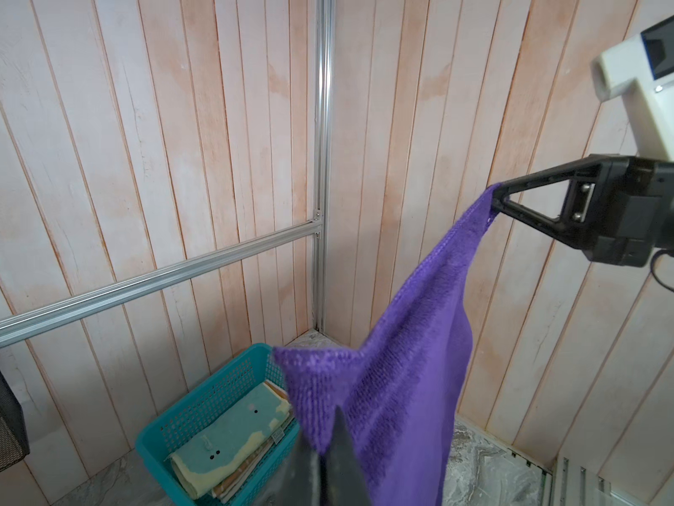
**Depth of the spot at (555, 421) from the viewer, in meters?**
The spot at (555, 421) sits about 0.667 m away.

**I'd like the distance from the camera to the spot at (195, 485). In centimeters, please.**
The camera is 52.0 cm from the spot at (195, 485).

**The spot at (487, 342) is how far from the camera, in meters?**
It's roughly 0.720 m from the lens.

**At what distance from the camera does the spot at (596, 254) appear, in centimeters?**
Roughly 22.1 cm.

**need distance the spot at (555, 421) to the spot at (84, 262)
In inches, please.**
I'd say 40.7 in.

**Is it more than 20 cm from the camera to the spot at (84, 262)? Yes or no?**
yes

